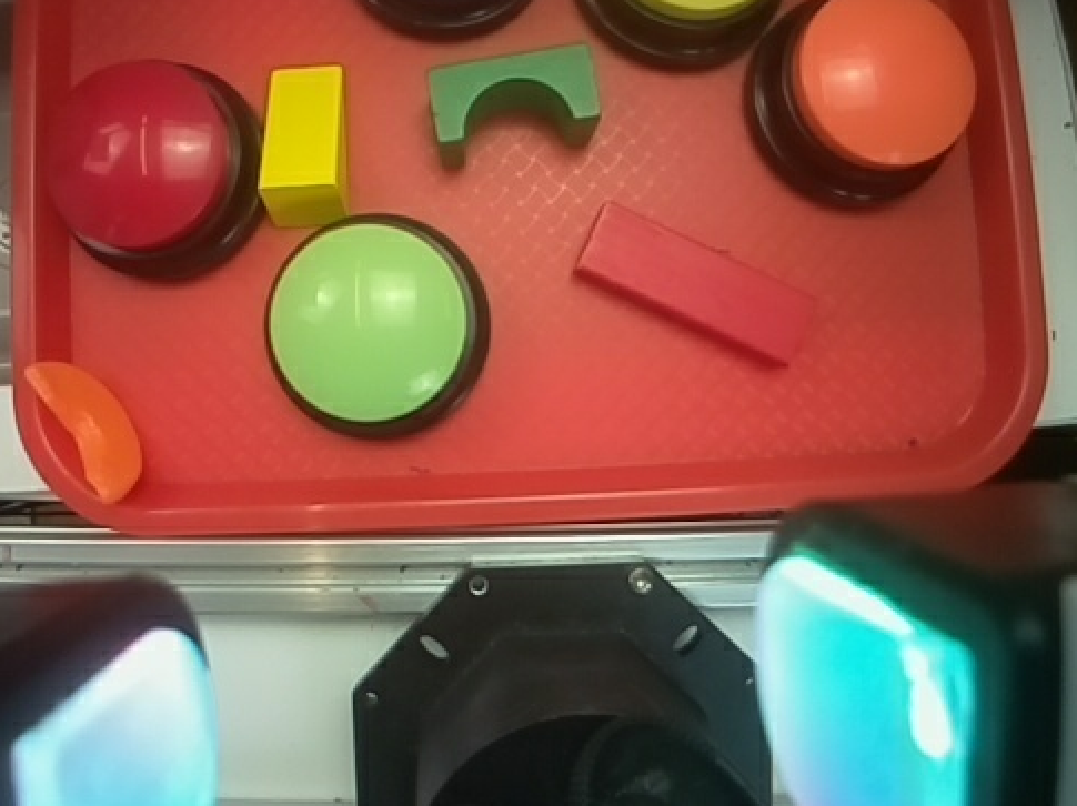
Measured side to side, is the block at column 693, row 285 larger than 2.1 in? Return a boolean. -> false
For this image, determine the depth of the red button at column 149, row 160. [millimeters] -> 261 mm
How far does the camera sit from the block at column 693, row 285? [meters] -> 0.276 m
